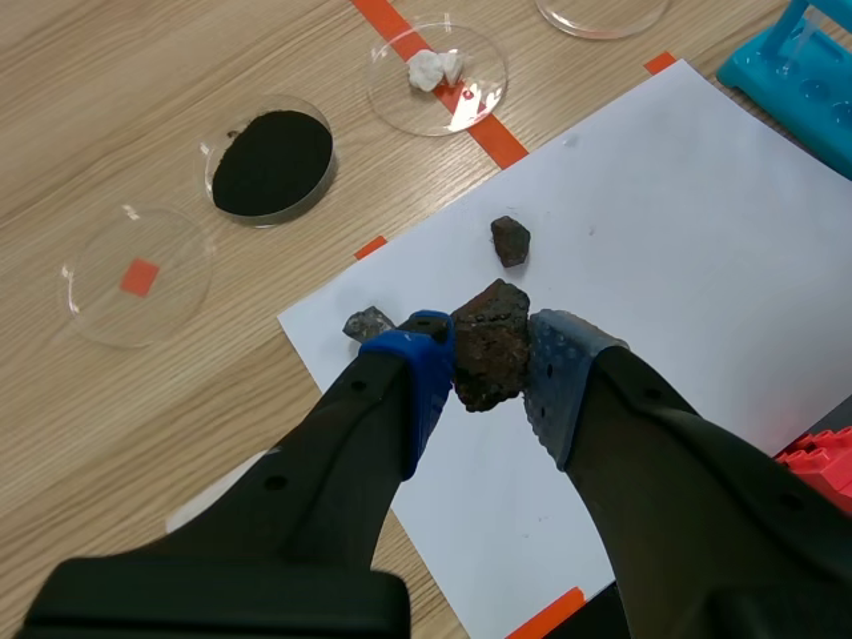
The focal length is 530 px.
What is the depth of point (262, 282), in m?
0.30
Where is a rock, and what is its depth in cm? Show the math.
Location: (510, 233)
Endpoints: (506, 215), (518, 264)
Apparent size = √((518 − 506)² + (264 − 215)²) = 50 px
Actual size ≈ 2.8 cm
Distance from the camera = focal length × actual size ÷ apparent size = 530 × 2.8 ÷ 50 = 29.7 cm
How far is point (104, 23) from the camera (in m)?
0.38
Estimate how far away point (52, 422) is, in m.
0.29
